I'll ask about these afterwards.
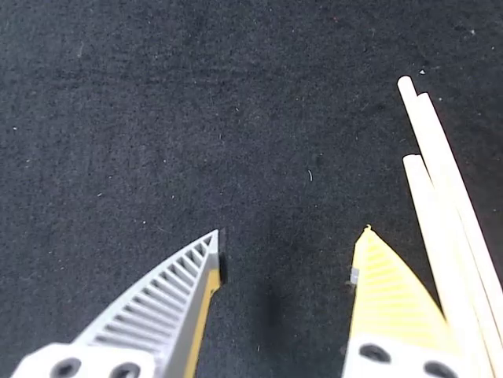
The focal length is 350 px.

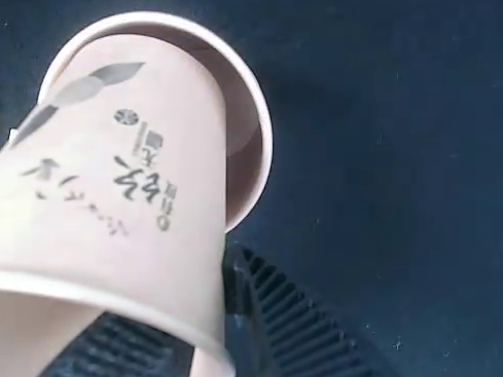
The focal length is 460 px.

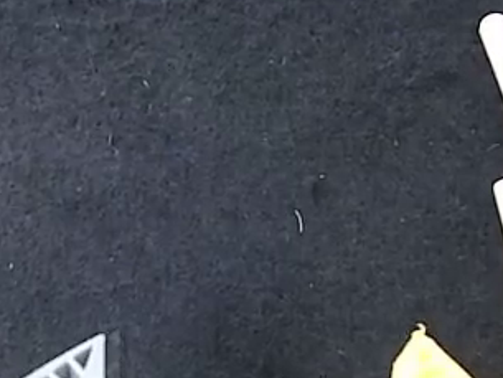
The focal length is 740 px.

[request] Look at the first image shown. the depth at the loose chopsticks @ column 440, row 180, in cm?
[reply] About 15.1 centimetres from the camera.
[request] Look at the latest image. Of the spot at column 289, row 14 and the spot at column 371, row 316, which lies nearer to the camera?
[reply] It's the spot at column 371, row 316.
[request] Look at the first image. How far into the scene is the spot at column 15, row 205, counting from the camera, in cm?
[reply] Depth: 16.8 centimetres.
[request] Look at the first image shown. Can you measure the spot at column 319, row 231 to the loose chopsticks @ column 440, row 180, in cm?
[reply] Roughly 5.6 centimetres in a straight line.
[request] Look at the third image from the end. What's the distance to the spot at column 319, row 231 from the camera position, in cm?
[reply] Roughly 15.2 centimetres from the viewpoint.
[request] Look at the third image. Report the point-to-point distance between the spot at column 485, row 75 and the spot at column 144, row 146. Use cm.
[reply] It's about 7.7 centimetres.
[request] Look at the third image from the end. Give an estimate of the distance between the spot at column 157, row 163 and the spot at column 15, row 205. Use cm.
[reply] roughly 7.0 centimetres
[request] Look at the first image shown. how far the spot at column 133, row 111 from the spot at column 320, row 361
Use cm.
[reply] My estimate is 14.1 centimetres.
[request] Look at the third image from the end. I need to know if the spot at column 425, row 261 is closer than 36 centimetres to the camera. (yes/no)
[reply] yes
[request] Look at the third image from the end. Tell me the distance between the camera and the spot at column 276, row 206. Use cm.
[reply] 15.7 centimetres from the camera.
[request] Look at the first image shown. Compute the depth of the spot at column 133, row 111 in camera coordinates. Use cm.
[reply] About 17.8 centimetres.
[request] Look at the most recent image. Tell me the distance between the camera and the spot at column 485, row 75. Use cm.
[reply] 17.5 centimetres or so.
